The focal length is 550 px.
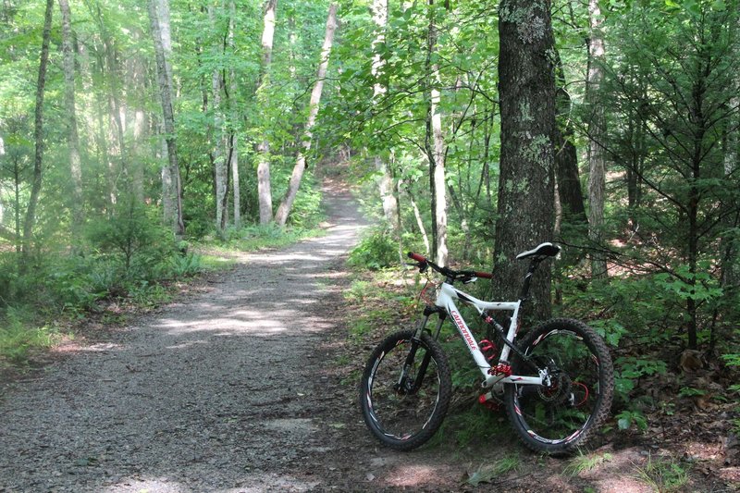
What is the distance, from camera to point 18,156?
1238 centimetres

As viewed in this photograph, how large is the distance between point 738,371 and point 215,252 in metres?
15.7

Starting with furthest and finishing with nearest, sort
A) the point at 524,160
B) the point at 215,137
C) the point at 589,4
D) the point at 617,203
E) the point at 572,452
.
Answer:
the point at 215,137 > the point at 589,4 > the point at 617,203 > the point at 524,160 > the point at 572,452

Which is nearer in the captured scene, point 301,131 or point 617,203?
point 617,203

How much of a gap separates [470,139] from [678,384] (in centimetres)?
609

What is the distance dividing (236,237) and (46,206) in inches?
373

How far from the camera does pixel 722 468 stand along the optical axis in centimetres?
288

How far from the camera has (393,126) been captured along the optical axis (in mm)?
6637

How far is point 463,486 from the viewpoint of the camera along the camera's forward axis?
3377mm

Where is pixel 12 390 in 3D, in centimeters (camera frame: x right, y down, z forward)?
(-373, 150, 575)

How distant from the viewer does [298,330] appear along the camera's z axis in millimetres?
8766

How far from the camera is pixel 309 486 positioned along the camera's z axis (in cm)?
367

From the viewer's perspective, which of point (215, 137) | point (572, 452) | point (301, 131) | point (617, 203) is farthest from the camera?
point (215, 137)

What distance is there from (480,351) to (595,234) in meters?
1.71

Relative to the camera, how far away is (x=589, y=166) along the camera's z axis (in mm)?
8227

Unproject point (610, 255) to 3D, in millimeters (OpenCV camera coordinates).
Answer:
(1966, 75, 4500)

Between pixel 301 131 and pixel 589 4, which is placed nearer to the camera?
pixel 301 131

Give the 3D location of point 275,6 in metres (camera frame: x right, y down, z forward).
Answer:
(-3.65, -9.25, 21.22)

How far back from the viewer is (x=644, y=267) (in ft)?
14.0

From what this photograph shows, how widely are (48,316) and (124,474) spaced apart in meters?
5.59

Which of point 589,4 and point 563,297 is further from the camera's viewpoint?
point 589,4

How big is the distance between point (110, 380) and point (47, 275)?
3.60m

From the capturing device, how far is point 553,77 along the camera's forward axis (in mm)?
4121
